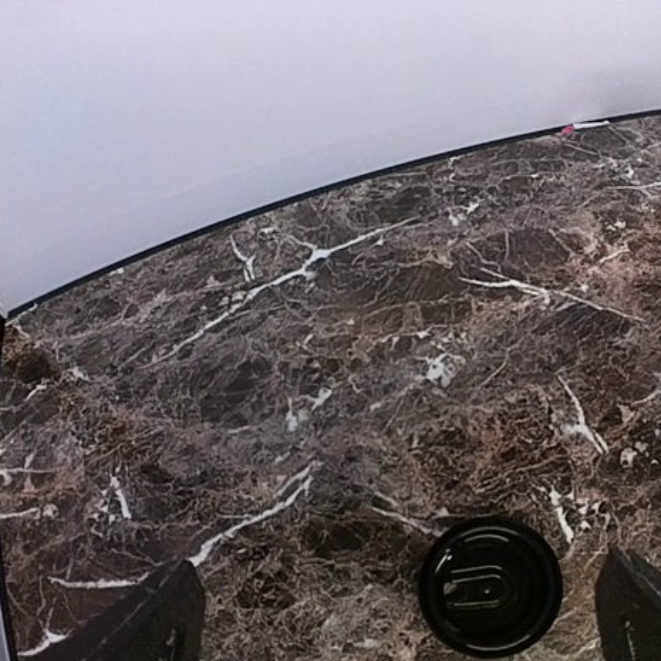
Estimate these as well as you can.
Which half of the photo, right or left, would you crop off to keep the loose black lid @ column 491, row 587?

left

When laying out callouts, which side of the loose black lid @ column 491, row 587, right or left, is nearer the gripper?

left

